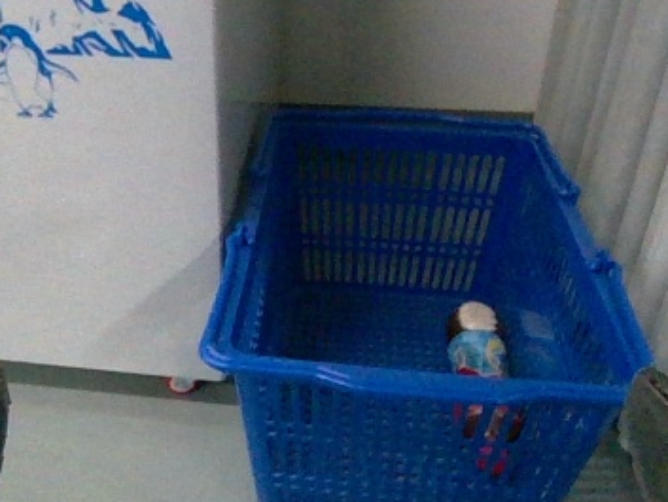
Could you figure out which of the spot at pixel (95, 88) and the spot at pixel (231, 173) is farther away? The spot at pixel (231, 173)
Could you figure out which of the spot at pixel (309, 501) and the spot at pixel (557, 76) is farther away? The spot at pixel (557, 76)
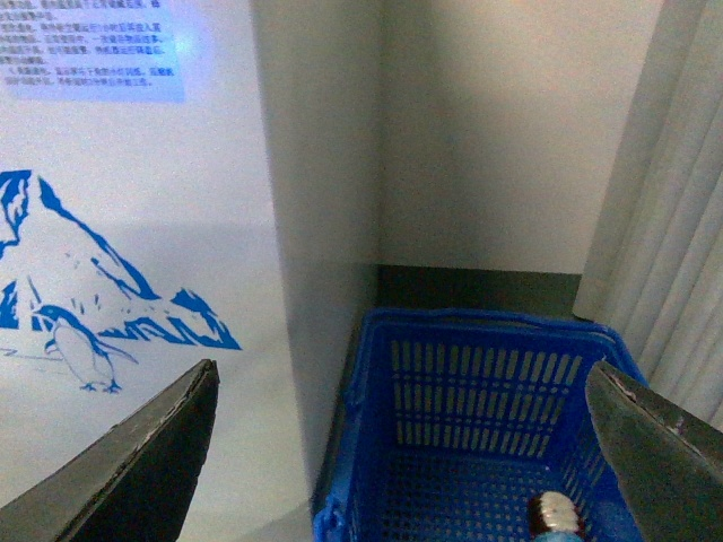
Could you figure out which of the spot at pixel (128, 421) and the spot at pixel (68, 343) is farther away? The spot at pixel (68, 343)
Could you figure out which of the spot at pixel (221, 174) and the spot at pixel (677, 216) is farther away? The spot at pixel (677, 216)
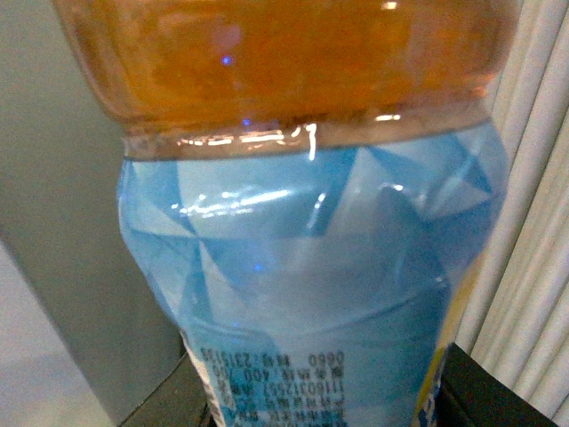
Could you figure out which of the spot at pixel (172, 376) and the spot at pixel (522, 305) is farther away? The spot at pixel (522, 305)
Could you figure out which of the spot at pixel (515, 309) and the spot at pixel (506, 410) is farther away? The spot at pixel (515, 309)
